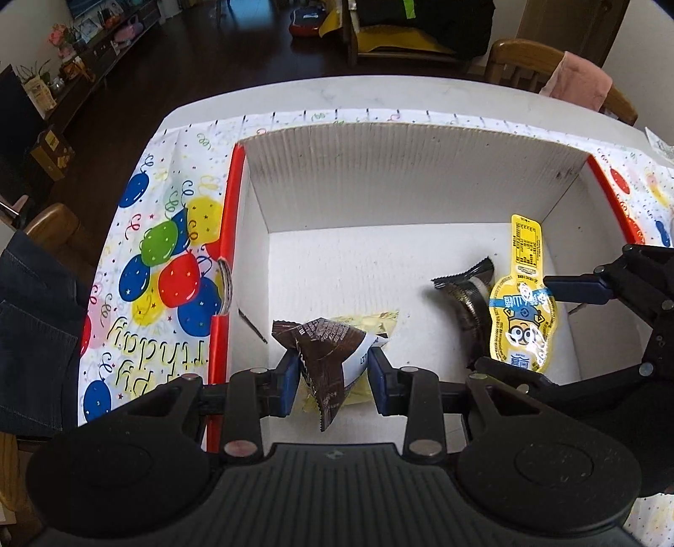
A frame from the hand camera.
Question: What's the depth to the spot at [591, 398]? No need to be exact. Write numbers in words.
Answer: eighty-eight millimetres

Question: Work out how far the spot at [393, 479] is from the camera's viewpoint. No need to be exact. Write numbers in words.
Answer: fifty millimetres

Question: am i right that the spot at [130, 234] is further from camera than the spot at [227, 49]
Answer: no

Question: Measure the spot at [227, 49] to the spot at [591, 398], straight line. No need to be exact. Write numbers in words.
Answer: two thousand seven hundred seventeen millimetres

Question: Range to the spot at [553, 155]? No need to be exact. Write numbers in words.
Answer: one hundred ninety-two millimetres

